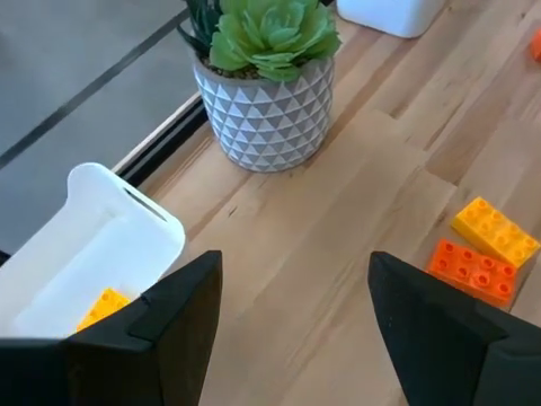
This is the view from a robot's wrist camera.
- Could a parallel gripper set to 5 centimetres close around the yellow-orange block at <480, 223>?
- yes
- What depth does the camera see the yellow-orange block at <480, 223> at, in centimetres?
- about 31.8 centimetres
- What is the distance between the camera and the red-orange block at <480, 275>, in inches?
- about 11.6 inches
